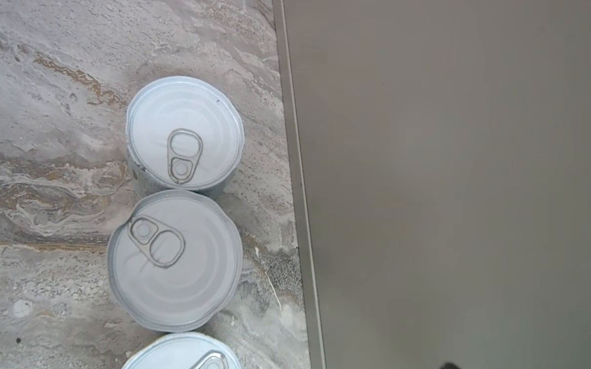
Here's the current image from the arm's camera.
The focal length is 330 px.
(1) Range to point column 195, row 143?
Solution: Approx. 21.0 centimeters.
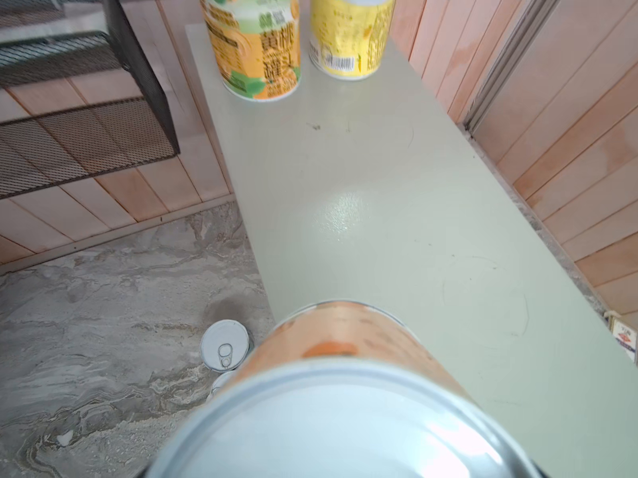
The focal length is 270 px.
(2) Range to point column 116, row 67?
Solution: Approx. 25.6 centimeters.
